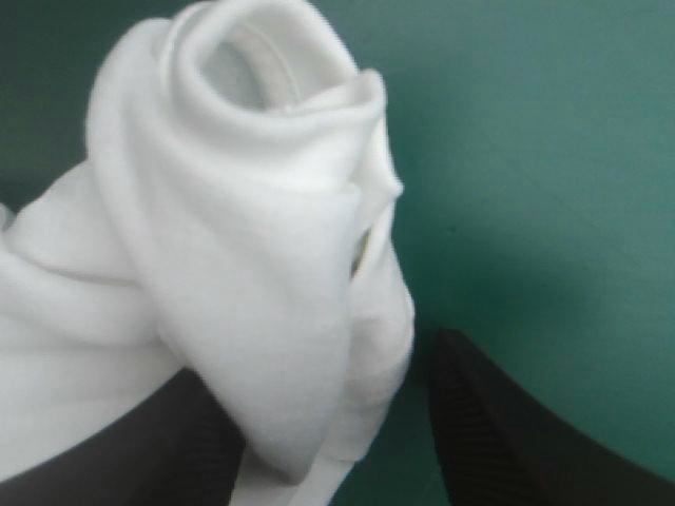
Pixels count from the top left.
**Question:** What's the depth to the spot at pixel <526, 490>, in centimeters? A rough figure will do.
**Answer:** 7 centimeters.

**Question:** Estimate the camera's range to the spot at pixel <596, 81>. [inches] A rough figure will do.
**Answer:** 4 inches.

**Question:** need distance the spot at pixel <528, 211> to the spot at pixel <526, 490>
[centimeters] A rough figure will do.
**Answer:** 7 centimeters.

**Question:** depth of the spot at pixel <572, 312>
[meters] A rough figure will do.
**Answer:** 0.12 meters.

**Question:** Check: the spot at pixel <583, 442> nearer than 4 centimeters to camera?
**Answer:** No.

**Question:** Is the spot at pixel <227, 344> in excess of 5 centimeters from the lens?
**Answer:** Yes.

